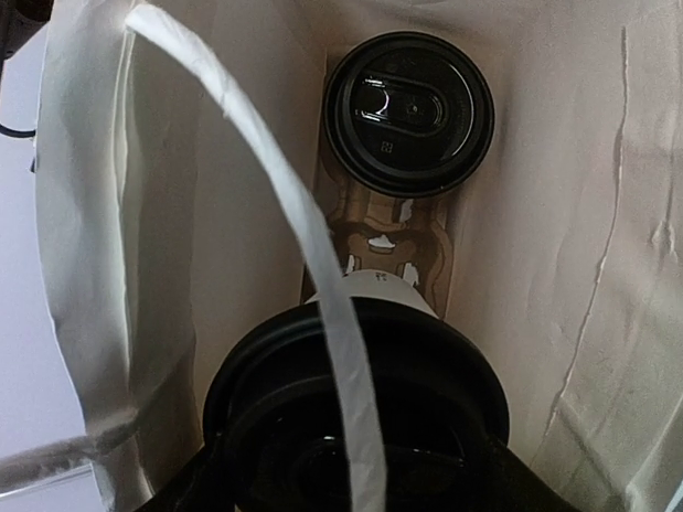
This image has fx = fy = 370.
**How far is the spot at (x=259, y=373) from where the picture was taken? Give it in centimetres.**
8.4

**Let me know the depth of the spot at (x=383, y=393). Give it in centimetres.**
7.5

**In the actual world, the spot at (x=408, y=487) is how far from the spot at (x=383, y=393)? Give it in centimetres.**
2.9

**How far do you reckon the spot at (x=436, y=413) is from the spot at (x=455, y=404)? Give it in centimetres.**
0.5

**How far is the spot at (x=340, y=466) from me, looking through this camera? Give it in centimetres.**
7.8

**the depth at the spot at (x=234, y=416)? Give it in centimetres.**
7.9

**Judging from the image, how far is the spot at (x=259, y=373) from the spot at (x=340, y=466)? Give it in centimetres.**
2.9

